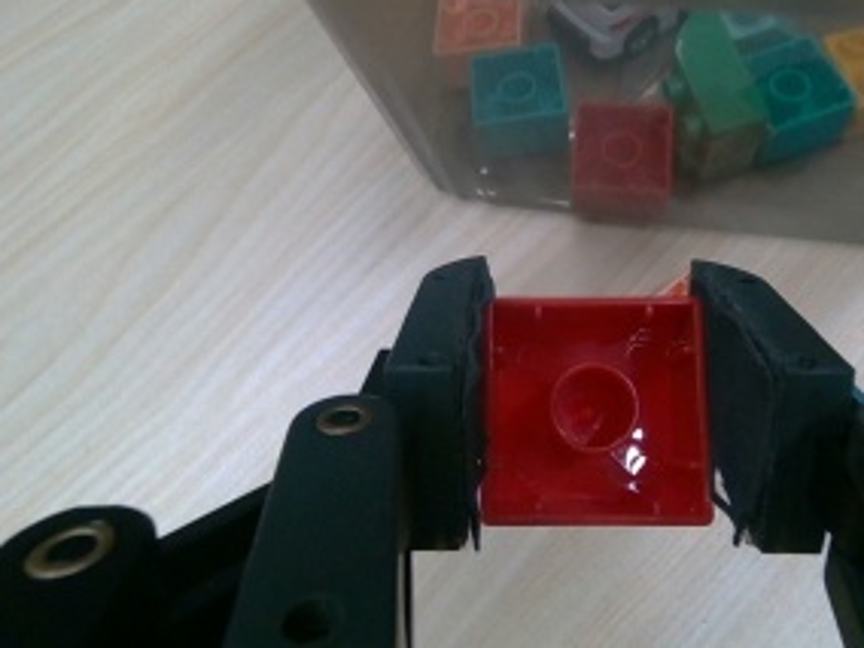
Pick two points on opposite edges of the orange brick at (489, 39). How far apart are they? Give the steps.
Real size: about 2.1 cm
Opposite edges: (436, 39), (521, 39)
Size in pixels = 521 - 436 = 85 px
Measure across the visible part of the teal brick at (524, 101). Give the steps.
Real size: about 2.6 cm
Opposite edges: (473, 101), (567, 101)
Size in pixels = 567 - 473 = 94 px
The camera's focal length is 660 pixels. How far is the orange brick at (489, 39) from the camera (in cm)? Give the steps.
Depth = focal length * real size / size in pixels = 660 * 2.1 / 85 = 16.3 cm
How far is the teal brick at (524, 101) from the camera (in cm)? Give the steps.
Depth = focal length * real size / size in pixels = 660 * 2.6 / 94 = 18.3 cm
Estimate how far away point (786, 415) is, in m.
0.07
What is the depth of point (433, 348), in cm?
8.0
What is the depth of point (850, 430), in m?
0.07
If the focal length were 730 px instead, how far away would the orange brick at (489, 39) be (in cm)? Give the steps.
Depth = focal length * real size / size in pixels = 730 * 2.1 / 85 = 18.0 cm
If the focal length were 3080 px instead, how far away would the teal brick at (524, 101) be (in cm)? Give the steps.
Depth = focal length * real size / size in pixels = 3080 * 2.6 / 94 = 85.2 cm
